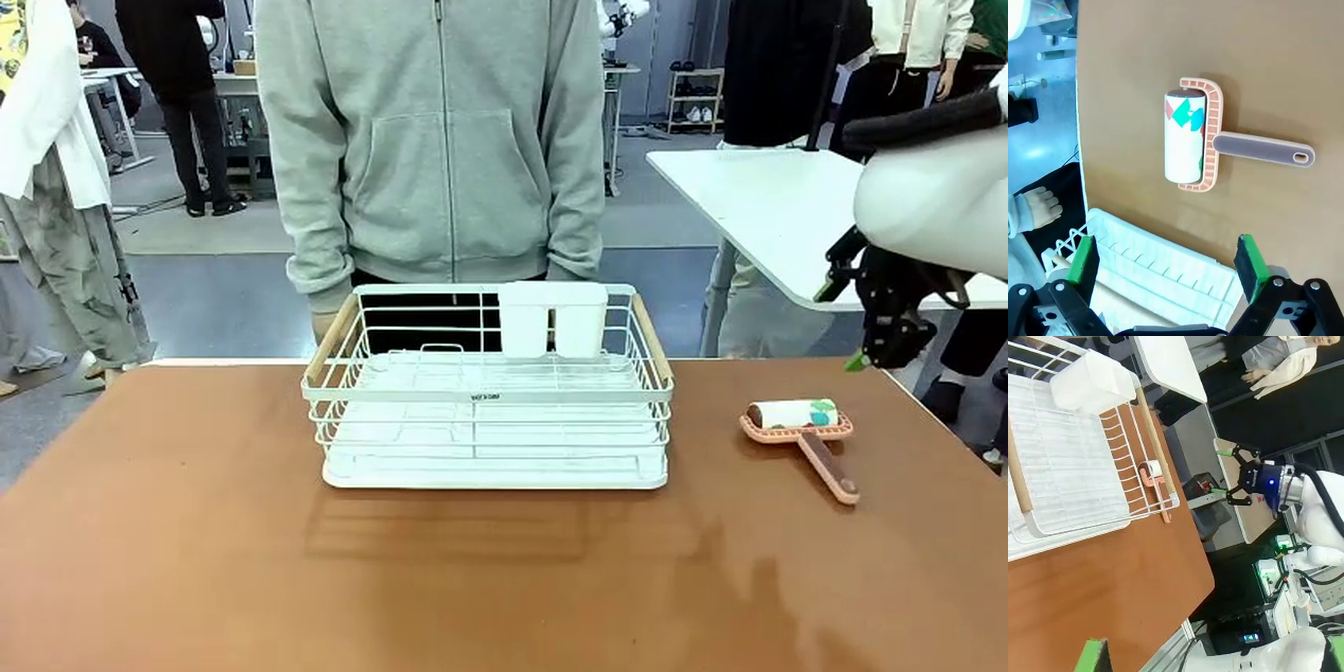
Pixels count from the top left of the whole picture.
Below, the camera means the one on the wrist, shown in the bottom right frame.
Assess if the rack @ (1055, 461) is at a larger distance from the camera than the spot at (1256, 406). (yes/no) no
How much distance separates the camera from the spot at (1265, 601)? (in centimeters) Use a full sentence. The range from the camera to the spot at (1265, 601) is 194.3 cm.
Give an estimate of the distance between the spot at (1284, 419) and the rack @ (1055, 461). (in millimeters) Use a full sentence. The spot at (1284, 419) and the rack @ (1055, 461) are 3247 mm apart.
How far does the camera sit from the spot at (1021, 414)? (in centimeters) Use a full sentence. Relative to the camera, the spot at (1021, 414) sits at a depth of 63.6 cm.
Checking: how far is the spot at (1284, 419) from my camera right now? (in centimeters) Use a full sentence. Measured from the camera, the spot at (1284, 419) is 357.9 cm away.
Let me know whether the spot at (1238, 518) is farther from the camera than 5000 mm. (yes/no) no
